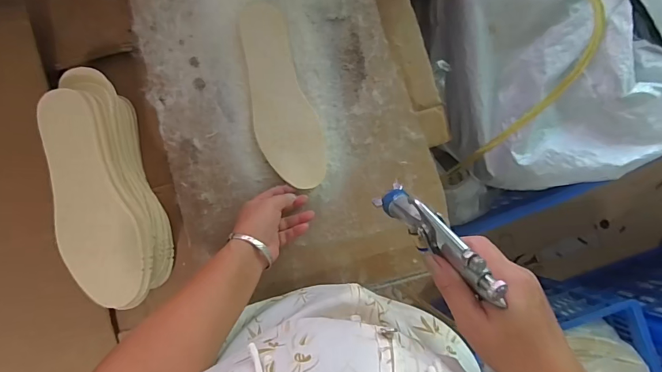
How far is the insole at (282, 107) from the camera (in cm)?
54.4
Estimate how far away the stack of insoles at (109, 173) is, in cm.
49.4
